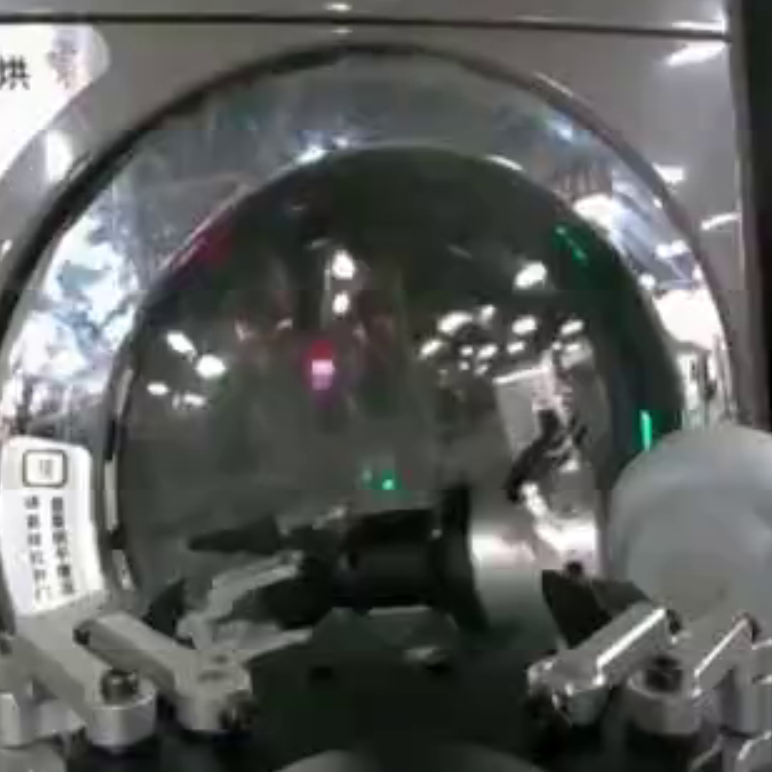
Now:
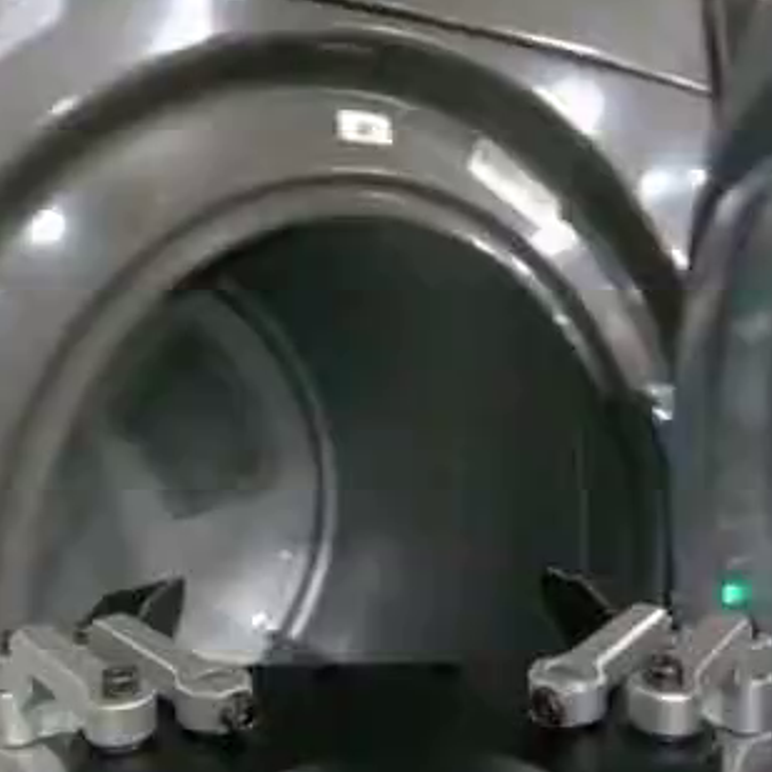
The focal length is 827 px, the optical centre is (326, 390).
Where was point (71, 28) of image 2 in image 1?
[117, 73]
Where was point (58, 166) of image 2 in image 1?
[114, 162]
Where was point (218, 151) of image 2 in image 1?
[233, 148]
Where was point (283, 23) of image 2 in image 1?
[281, 45]
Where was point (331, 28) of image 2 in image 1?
[323, 42]
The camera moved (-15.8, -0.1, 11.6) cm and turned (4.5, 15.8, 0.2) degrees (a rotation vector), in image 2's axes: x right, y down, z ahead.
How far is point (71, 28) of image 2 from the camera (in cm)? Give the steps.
Match in image 1: (117, 73)
Lens distortion: small
With the camera's turn undone = (117, 73) rotated by (-4.5, -15.8, -0.2) degrees = (-142, 115)
Shift in x = -142 - 71 = -213 px
Pixels from centre = -142 - 326 = -468 px
Depth = (focal length · move right - pixels from centre · move ahead) / shift = (827 · (-15.8) - (-468) · 11.6) / (-213) = (-13066.6 - (-5428.8)) / (-213) = -7637.8 / (-213) = 35.9 cm
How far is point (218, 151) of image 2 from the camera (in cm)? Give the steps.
Match in image 1: (233, 148)
Lens distortion: small
With the camera's turn undone = (233, 148) rotated by (-4.5, -15.8, -0.2) degrees = (-8, 203)
Shift in x = -8 - 218 = -226 px
Pixels from centre = -8 - 326 = -334 px
Depth = (focal length · move right - pixels from centre · move ahead) / shift = (827 · (-15.8) - (-334) · 11.6) / (-226) = (-13066.6 - (-3874.4)) / (-226) = -9192.2 / (-226) = 40.7 cm
